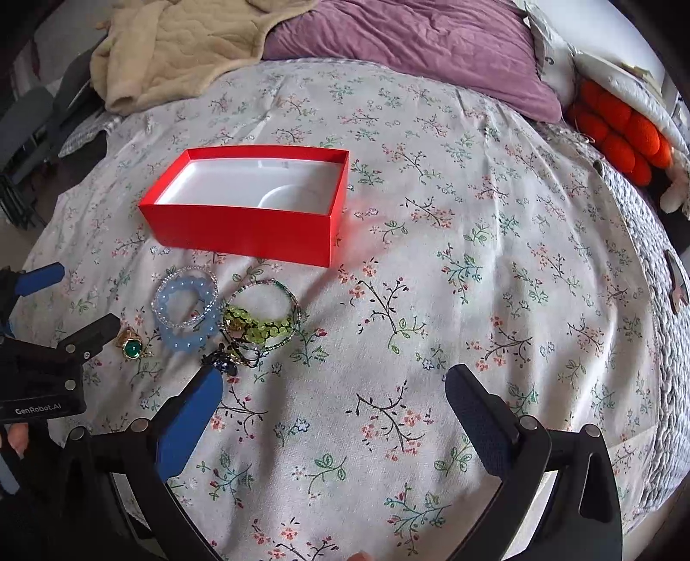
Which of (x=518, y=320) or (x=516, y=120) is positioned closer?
(x=518, y=320)

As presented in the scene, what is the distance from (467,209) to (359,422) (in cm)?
23.8

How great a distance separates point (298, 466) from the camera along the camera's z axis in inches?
5.44

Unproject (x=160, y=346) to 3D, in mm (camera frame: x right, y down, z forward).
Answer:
(-145, 45, 179)

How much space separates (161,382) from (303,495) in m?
0.13

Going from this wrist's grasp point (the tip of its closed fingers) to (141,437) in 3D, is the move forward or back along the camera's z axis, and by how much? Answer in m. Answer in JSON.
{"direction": "back", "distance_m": 0.076}

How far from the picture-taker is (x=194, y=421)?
0.07 metres

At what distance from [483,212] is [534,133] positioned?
0.33 metres

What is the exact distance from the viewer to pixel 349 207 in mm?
258

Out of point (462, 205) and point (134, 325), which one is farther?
point (462, 205)

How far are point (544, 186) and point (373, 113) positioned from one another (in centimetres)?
28.9

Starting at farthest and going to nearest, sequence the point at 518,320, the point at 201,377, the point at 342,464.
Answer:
1. the point at 518,320
2. the point at 342,464
3. the point at 201,377

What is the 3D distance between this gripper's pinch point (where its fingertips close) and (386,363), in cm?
6.0

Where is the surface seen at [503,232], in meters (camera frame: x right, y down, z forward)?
(0.181, -0.064, 0.242)

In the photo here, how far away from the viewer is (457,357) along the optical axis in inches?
7.03

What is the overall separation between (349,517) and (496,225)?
29.6 cm

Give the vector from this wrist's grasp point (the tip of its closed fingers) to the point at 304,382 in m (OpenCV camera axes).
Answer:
(-0.023, 0.025, 0.041)

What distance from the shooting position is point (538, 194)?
27.4cm

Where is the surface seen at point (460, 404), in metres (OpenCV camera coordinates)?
(0.047, 0.043, 0.087)

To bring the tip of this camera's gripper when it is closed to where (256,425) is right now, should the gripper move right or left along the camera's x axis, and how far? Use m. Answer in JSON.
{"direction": "left", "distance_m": 0.055}

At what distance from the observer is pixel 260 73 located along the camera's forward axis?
392 millimetres

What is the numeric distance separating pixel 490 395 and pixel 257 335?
6.33 inches

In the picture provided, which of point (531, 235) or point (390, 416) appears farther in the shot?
point (531, 235)

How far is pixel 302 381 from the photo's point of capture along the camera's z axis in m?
0.17

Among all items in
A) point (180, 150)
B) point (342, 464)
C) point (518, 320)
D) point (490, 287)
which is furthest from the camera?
point (180, 150)

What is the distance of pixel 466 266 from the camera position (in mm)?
217

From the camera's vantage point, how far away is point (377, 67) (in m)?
0.41
